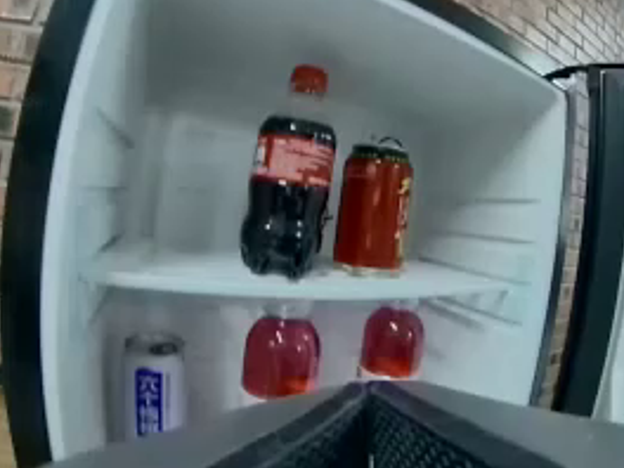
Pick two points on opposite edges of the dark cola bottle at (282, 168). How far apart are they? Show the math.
Physical size ≈ 5.8 cm
Opposite edges: (252, 163), (332, 177)
Apparent size = √((332 - 252)² + (177 - 163)²) = 81 px
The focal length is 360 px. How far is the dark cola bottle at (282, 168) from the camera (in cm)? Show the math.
Depth = focal length × physical size / apparent size = 360 × 5.8 / 81 = 25.8 cm
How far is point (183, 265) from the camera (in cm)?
24.2
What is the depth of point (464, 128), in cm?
42.4
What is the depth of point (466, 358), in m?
0.38
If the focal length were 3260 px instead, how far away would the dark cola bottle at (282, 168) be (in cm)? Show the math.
Depth = focal length × physical size / apparent size = 3260 × 5.8 / 81 = 233.4 cm
